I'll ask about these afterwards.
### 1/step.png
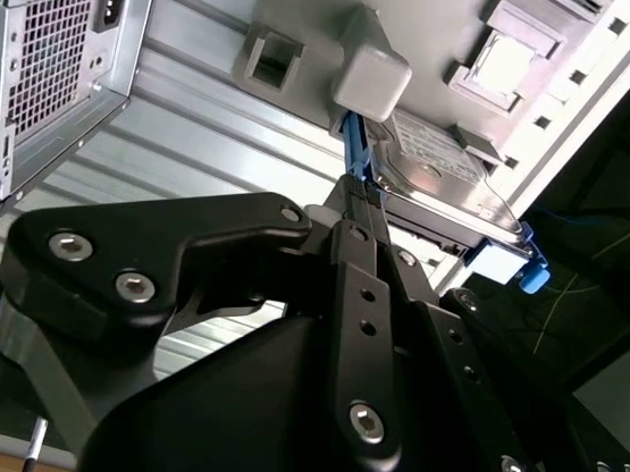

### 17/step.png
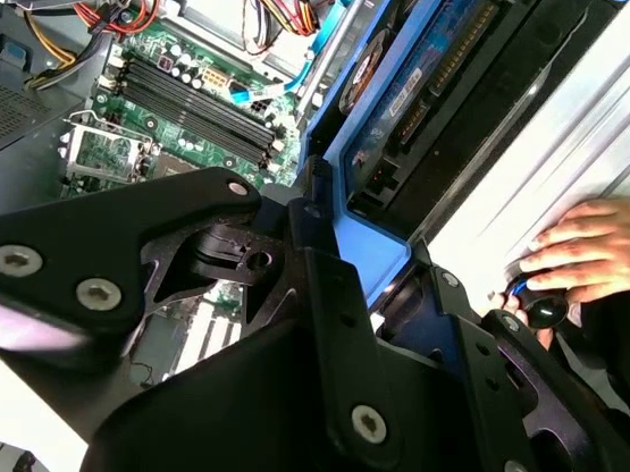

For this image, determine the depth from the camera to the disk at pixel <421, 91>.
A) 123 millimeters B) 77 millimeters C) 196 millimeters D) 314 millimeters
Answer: A)
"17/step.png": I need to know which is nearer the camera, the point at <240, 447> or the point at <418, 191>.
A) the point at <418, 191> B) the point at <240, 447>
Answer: B)
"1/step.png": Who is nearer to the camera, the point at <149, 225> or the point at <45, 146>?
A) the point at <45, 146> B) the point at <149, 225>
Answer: B)
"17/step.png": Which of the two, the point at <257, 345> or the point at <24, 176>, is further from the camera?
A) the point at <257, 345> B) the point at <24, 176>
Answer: B)
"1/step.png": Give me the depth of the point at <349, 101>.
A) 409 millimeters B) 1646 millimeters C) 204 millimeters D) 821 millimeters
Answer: C)
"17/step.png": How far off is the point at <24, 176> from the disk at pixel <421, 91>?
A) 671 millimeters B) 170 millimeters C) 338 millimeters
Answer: C)
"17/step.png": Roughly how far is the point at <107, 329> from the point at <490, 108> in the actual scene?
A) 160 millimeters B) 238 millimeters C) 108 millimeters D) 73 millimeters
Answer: C)
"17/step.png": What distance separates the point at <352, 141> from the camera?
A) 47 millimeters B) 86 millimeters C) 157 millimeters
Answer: C)
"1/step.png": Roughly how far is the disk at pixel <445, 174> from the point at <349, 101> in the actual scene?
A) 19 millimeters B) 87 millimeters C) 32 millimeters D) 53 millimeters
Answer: B)
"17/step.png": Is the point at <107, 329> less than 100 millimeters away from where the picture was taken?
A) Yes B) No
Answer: A)
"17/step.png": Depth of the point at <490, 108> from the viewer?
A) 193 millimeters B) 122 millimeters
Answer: B)
